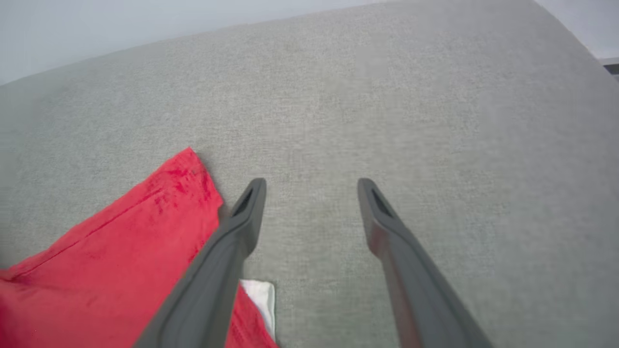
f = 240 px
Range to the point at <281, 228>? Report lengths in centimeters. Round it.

Roughly 19 cm from the viewpoint.

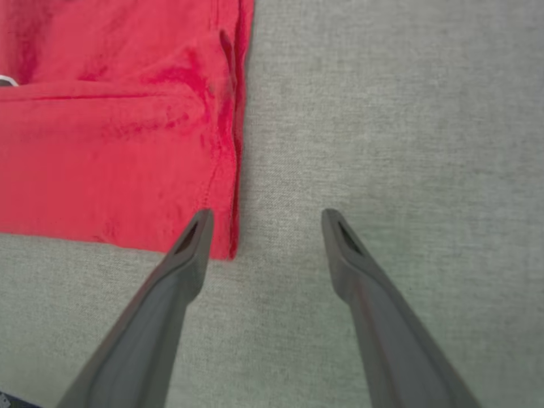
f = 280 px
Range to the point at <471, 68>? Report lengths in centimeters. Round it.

Roughly 13 cm from the viewpoint.

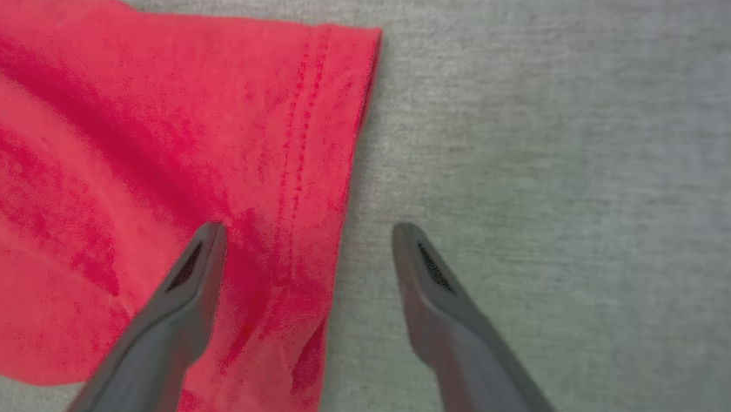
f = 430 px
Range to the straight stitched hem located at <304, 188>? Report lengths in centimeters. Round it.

Roughly 12 cm from the viewpoint.

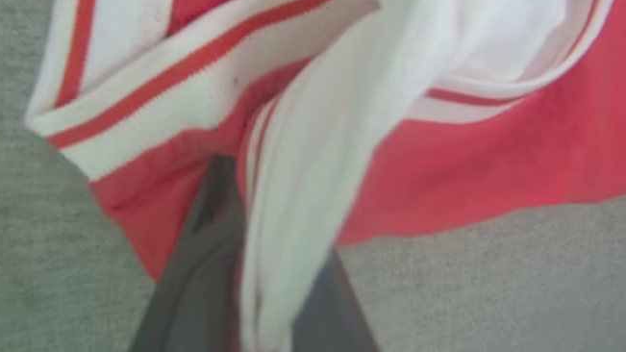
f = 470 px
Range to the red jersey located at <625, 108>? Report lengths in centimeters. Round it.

Roughly 18 cm from the viewpoint.

